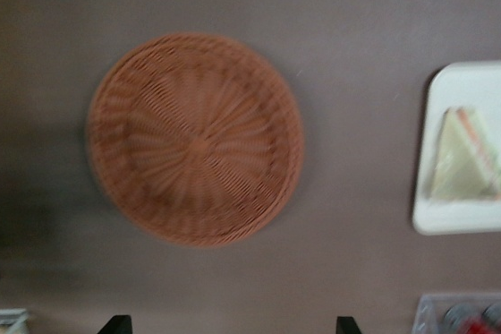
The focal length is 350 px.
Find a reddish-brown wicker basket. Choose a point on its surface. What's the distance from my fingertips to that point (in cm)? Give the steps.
Where the fingertips would meet: pixel (237, 322), depth ≈ 16.3 cm
Reddish-brown wicker basket: pixel (195, 127), depth ≈ 50.9 cm
Forward = object depth − fingertip depth = 50.9 − 16.3 = 34.6 cm
Right of the fingertips ≈ -8.7 cm
Down from the fingertips ≈ -17.4 cm
Distance = √(forward² + right² + down²) = √(34.6² + (-8.7)² + (-17.4)²) = 39.7 cm
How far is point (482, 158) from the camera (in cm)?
55.0
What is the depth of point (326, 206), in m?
0.575
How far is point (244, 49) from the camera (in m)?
0.434
